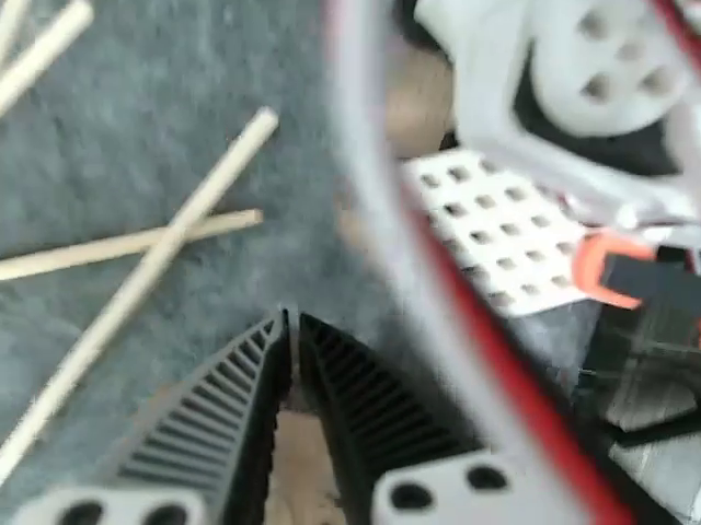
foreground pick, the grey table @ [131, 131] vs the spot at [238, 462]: the spot at [238, 462]
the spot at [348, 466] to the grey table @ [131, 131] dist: 99 mm
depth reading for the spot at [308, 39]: 124 mm
